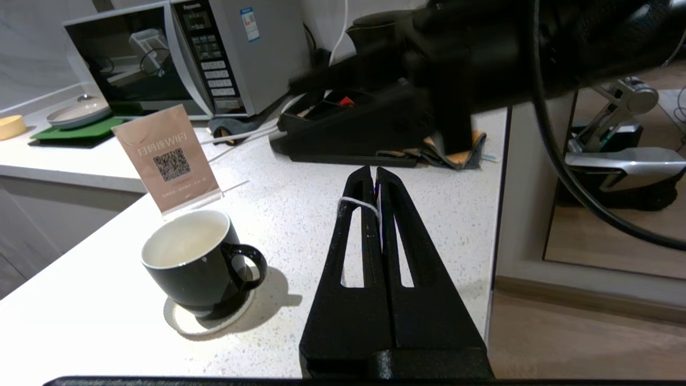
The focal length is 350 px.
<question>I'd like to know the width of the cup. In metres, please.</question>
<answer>0.118</answer>
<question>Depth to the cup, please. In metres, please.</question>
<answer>0.324</answer>
